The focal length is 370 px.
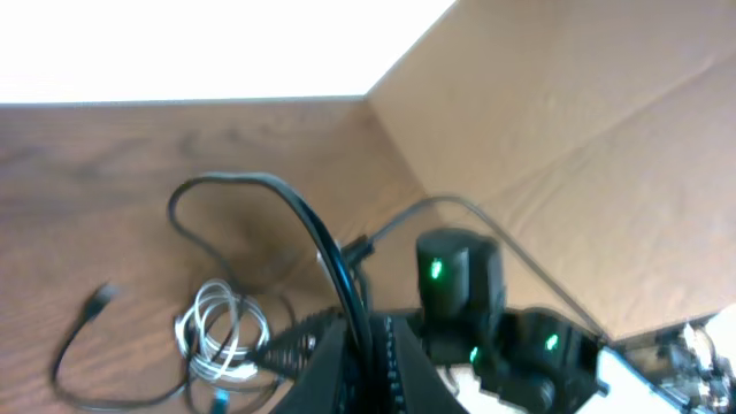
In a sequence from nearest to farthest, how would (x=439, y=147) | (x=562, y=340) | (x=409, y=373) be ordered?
(x=409, y=373), (x=562, y=340), (x=439, y=147)

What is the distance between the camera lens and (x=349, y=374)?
0.076m

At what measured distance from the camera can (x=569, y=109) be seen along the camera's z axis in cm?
74.6

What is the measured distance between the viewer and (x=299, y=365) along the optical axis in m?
0.323

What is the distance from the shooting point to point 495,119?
2.723 ft

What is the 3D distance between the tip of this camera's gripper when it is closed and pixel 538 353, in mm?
247

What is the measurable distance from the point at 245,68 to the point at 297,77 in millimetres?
135

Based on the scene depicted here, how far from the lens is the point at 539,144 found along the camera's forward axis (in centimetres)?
79.4

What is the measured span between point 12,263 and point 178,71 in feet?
1.044

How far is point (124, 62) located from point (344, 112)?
0.504 m

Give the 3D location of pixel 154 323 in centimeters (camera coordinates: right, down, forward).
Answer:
(-25.0, 13.4, 42.7)

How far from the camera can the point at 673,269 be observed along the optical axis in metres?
0.725

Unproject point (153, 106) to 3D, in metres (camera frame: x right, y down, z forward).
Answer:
(-0.330, -0.153, 0.563)

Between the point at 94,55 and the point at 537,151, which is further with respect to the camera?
the point at 537,151

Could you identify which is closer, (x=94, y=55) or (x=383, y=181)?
(x=94, y=55)

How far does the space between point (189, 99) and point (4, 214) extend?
305 millimetres

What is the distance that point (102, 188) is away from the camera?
0.459 metres

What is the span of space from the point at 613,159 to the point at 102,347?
866mm

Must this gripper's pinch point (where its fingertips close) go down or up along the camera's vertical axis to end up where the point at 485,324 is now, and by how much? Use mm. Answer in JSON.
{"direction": "down", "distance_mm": 62}

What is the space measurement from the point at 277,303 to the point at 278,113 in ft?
1.269

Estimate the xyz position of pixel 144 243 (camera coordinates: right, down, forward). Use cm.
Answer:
(-28.2, 4.5, 46.1)

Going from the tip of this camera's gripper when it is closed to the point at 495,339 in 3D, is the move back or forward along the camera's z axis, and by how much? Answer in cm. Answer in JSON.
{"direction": "forward", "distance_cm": 21.2}

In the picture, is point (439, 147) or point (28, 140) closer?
point (28, 140)

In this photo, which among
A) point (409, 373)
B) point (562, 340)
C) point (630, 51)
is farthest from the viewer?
point (630, 51)

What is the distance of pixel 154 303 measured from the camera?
438 mm

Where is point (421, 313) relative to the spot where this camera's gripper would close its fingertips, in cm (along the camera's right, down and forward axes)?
(4.6, 6.1, 23.9)

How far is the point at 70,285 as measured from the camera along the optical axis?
39.3 cm
